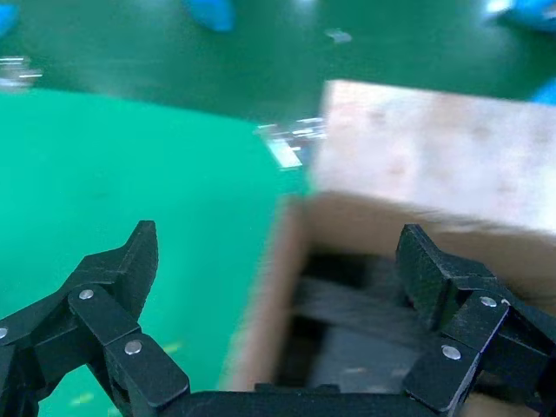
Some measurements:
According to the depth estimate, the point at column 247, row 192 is 526 millimetres from the camera.
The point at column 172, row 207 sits 533 millimetres from the camera.
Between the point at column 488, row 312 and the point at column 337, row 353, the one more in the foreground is the point at column 488, row 312.
